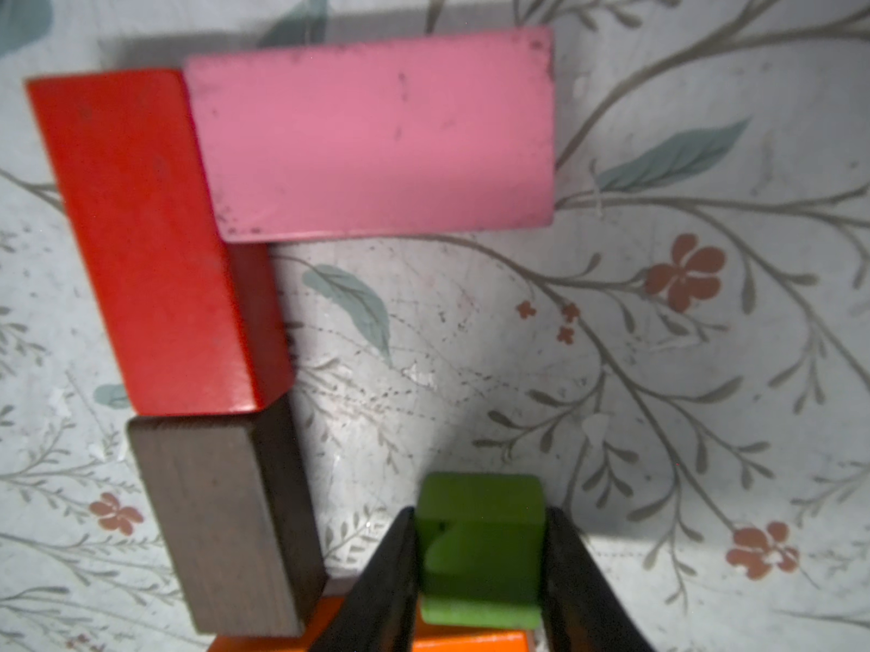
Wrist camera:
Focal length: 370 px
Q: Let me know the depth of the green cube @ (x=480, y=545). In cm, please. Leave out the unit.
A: 8.2
